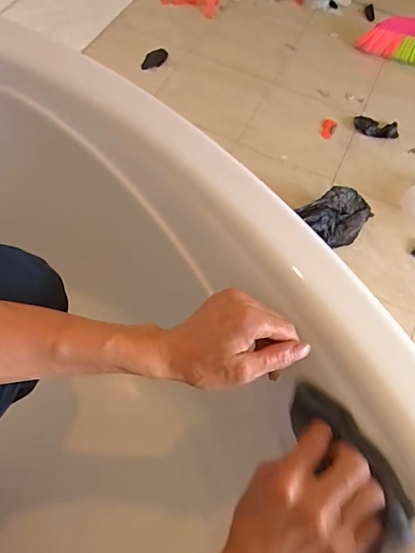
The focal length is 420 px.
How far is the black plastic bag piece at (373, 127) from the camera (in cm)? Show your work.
Edges: (353, 124), (398, 132)
True span ~ 13.9 cm
Span in the image = sqrt((398 - 353)**2 + (132 - 124)**2) = 46 px
Depth = focal length * true span / span in the image = 420 * 13.9 / 46 = 126.9 cm
